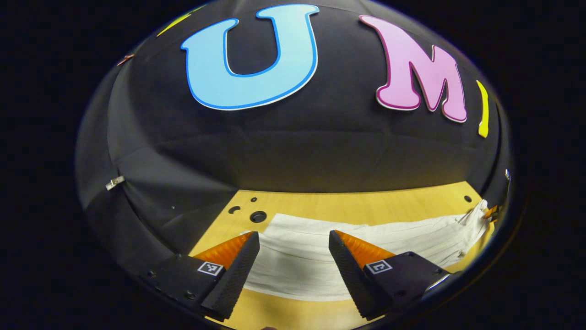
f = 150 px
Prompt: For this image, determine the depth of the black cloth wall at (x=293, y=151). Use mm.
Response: around 354 millimetres

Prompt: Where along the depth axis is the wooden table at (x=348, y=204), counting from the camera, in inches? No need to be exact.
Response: around 17 inches

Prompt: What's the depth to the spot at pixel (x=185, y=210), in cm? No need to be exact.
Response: around 47 centimetres

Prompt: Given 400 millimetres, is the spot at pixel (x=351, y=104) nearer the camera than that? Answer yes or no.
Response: yes

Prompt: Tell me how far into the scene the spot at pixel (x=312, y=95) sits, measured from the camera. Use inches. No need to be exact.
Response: around 10 inches

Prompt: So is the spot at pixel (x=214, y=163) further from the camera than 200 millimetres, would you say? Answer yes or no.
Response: yes

